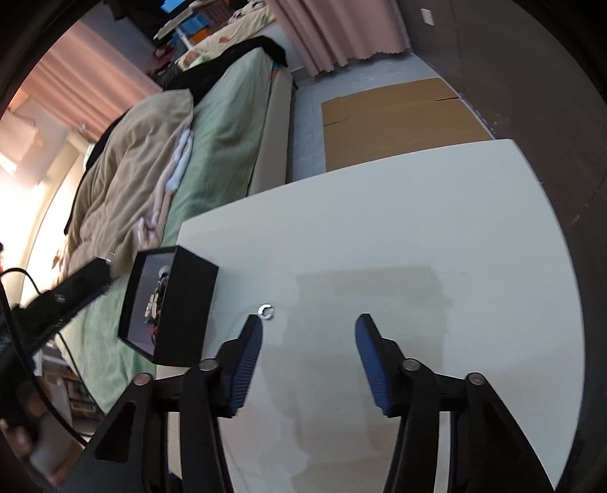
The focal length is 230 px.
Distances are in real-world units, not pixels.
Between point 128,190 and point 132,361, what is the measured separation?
356 millimetres

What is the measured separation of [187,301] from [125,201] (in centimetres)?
35.9

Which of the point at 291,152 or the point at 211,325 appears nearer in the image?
the point at 211,325

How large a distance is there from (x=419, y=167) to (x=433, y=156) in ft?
0.067

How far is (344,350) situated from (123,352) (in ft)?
1.288

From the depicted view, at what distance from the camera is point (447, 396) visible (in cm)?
6.2

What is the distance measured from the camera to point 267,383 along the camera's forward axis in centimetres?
17.4

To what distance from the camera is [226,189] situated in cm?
45.7

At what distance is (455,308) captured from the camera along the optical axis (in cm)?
13.4

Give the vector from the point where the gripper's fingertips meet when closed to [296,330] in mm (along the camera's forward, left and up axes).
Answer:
(53, 10, -19)

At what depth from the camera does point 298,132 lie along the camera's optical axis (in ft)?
3.340

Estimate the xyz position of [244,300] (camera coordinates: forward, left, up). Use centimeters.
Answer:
(21.5, 5.9, -3.7)

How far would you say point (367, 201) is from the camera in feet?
0.640

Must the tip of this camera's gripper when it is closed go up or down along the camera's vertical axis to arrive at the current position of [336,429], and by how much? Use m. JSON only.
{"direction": "down", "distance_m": 0.086}

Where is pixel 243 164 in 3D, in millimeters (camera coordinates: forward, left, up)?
(532, 158, 240)

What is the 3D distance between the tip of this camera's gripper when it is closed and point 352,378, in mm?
60

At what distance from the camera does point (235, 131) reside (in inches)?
20.23

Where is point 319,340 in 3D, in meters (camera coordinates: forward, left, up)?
(0.170, -0.010, -0.060)

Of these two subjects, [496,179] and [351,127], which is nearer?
[496,179]

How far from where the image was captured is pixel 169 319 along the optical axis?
18.2cm

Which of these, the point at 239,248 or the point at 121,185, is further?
the point at 121,185

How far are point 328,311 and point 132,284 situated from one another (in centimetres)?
23.9

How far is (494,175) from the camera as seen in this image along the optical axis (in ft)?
0.474

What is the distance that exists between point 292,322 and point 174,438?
0.732ft

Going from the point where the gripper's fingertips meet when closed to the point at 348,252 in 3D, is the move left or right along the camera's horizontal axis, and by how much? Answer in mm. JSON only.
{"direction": "right", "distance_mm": 32}

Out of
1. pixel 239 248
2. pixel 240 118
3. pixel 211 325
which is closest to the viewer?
pixel 211 325

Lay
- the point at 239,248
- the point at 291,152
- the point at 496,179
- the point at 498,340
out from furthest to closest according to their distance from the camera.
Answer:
the point at 291,152 → the point at 239,248 → the point at 496,179 → the point at 498,340
